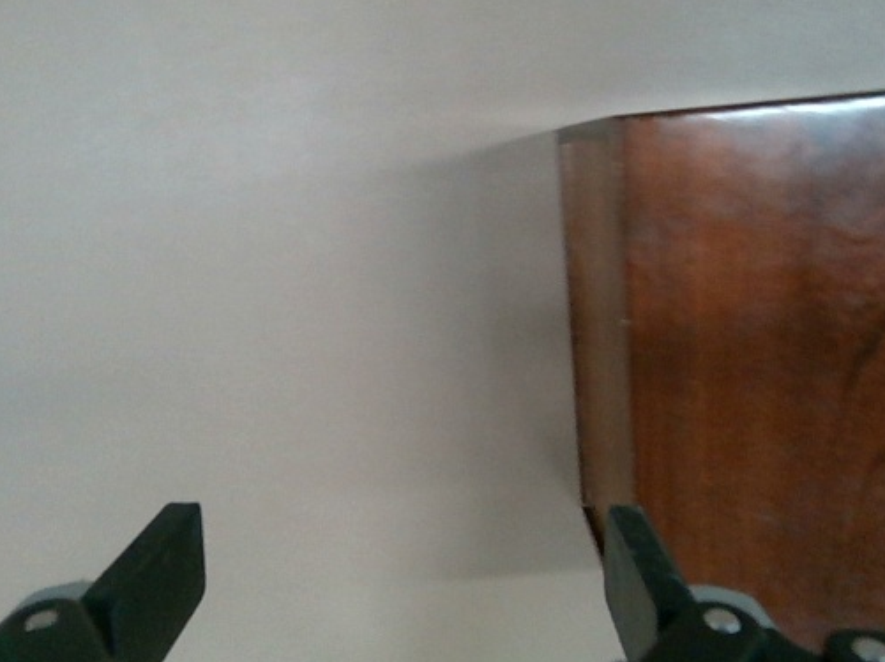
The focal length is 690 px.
<question>Which direction and how far sideways to align the fingertips with the box at <795, 364>? Tell me briefly.</question>
<answer>I'd say 208 millimetres to the right.</answer>
<question>How far is the box at <795, 364> beyond where the jaws currently end, along the gripper axis? Tell me briefly.</question>
<answer>Estimated 224 millimetres.</answer>
